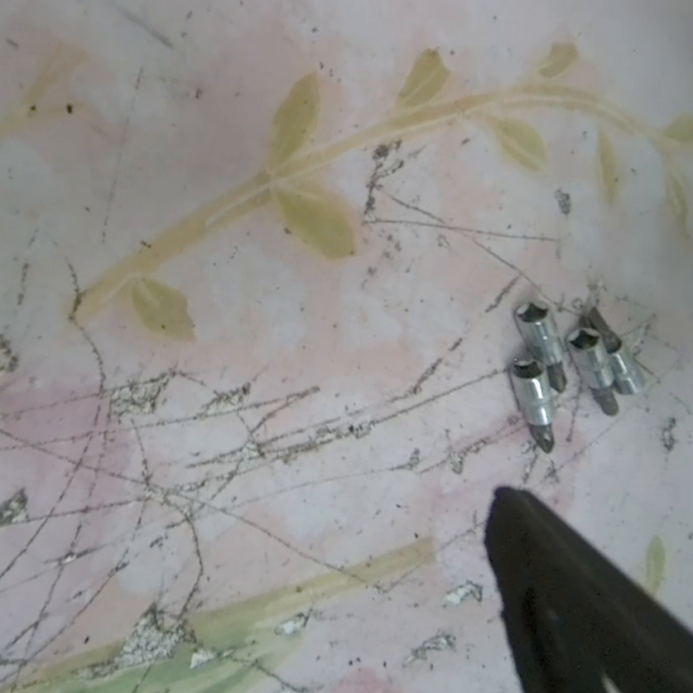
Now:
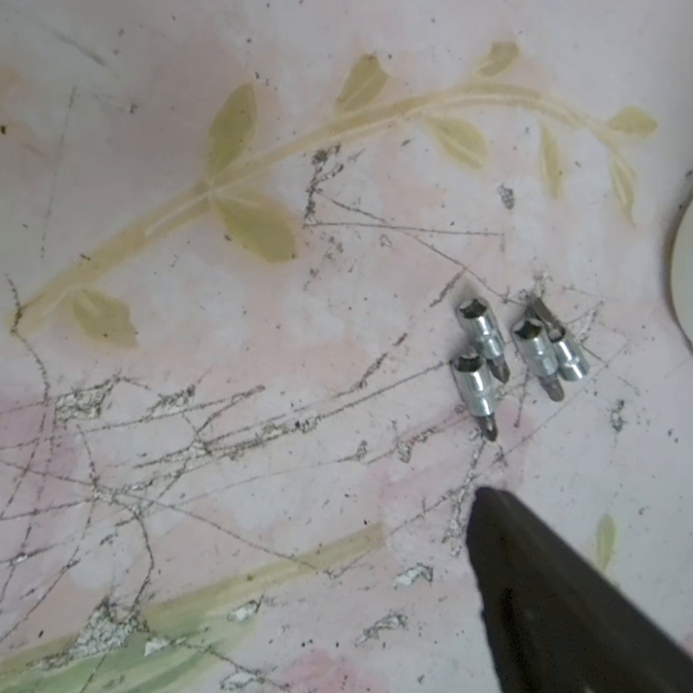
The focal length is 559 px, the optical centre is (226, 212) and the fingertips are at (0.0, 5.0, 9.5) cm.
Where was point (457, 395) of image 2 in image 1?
[512, 404]
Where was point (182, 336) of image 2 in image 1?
[239, 331]
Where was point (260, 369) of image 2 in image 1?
[315, 369]
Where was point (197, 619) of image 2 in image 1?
[244, 631]
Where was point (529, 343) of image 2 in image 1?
[585, 353]
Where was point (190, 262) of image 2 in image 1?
[249, 255]
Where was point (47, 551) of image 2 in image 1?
[96, 551]
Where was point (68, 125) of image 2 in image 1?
[134, 107]
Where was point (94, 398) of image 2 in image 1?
[150, 392]
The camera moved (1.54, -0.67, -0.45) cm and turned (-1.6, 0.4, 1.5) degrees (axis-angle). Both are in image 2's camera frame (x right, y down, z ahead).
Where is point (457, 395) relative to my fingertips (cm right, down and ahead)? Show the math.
Match in image 1: (512, 404)
Lens distortion: small
With the camera's turn undone = (512, 404) rotated by (1.6, -0.4, -1.5) degrees = (509, 379)
Parallax in x = 509 - 457 = 52 px
Pixels from centre = 509 - 226 = 283 px
Depth = (focal length · move right - pixels from centre · move ahead) / parallax = (559 · 1.54 - 283 · (-0.45)) / 52 = (860.86 - (-127.35)) / 52 = 988.21 / 52 = 19.0 cm
Right of the camera ≈ 7.9 cm
Down from the camera ≈ 5.8 cm
Offset = (right, down, depth) - fingertips = (7.9, 5.8, 19.0) - (0.0, 5.0, 9.5) = (7.9, 0.8, 9.5) cm
Between the fingers? no
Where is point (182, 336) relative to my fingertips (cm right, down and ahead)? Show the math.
Match in image 1: (239, 331)
Lens distortion: small
With the camera's turn undone = (239, 331) rotated by (1.6, -0.4, -1.5) degrees = (238, 314)
Parallax in x = 238 - 182 = 56 px
Pixels from centre = 238 - 226 = 12 px
Depth = (focal length · move right - pixels from centre · move ahead) / parallax = (559 · 1.54 - 12 · (-0.45)) / 56 = (860.86 - (-5.4)) / 56 = 866.26 / 56 = 15.5 cm
Right of the camera ≈ -1.2 cm
Down from the camera ≈ 3.2 cm
Offset = (right, down, depth) - fingertips = (-1.2, 3.2, 15.5) - (0.0, 5.0, 9.5) = (-1.2, -1.8, 6.0) cm
Between the fingers? no
